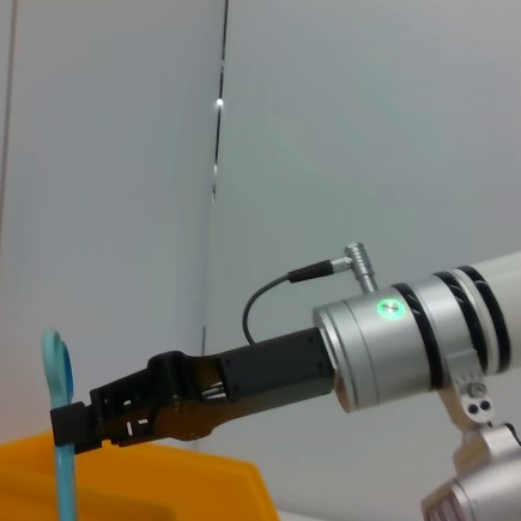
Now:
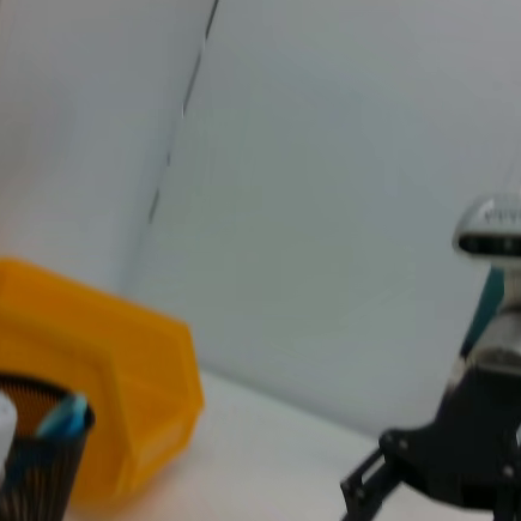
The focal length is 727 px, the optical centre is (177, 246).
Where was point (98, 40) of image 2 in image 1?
[110, 198]
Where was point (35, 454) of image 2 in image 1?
out of view
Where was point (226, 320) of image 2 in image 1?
[302, 447]
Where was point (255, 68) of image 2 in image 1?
[269, 190]
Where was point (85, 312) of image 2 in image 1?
[146, 468]
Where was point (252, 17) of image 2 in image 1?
[254, 145]
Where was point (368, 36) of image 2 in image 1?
[370, 136]
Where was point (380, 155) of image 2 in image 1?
[414, 244]
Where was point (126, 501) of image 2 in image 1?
out of view
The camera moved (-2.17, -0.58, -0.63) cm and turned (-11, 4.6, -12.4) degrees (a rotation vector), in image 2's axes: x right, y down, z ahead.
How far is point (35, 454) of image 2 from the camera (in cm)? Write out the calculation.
In image 1: out of view, so can't triangulate
Estimated depth ~ 36.1 cm
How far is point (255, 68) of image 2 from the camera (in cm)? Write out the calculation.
In image 1: (269, 190)
Lens distortion: small
With the camera's turn undone = (269, 190) rotated by (11, -4.6, 12.4) degrees = (238, 63)
Disparity in x = 238 - 255 = -17 px
Pixels from centre = 238 - 177 = 61 px
Depth = (focal length * move right - pixels from centre * move ahead) / disparity = (727 * (-2.17) - 61 * (-0.63)) / (-17) = (-1577.59 - (-38.43)) / (-17) = -1539.16 / (-17) = 90.5 cm
